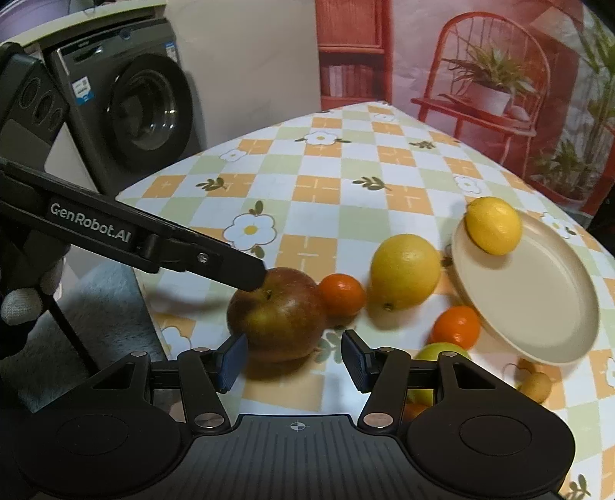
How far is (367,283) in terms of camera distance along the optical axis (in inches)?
9.62

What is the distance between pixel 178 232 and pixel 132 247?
0.025 meters

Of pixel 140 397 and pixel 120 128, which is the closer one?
pixel 140 397

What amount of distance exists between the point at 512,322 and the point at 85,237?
29.8cm

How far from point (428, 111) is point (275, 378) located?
2.874 ft

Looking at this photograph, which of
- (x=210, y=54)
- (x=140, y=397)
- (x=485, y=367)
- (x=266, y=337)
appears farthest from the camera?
(x=210, y=54)

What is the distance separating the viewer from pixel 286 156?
395 mm

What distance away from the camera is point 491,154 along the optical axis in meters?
0.739

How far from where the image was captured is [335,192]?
332 millimetres

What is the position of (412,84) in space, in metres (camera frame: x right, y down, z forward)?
(0.344, -0.539, 0.658)

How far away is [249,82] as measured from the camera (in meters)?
1.027

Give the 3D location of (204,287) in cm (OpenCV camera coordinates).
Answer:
(-8.2, 1.7, 25.3)

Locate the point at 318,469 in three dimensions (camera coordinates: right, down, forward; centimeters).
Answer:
(0.4, 3.7, 4.3)

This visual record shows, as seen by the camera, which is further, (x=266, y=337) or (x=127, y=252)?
(x=266, y=337)

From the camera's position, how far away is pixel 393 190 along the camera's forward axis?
33.1 cm

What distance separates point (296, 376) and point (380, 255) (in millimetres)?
108

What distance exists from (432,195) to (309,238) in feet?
0.571

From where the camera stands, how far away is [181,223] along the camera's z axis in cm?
31.5

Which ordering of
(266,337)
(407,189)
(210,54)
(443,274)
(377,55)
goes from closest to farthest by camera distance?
1. (266,337)
2. (443,274)
3. (407,189)
4. (377,55)
5. (210,54)

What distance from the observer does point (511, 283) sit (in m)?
0.225

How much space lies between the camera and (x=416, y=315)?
219 millimetres

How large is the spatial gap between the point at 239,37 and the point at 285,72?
0.834 feet
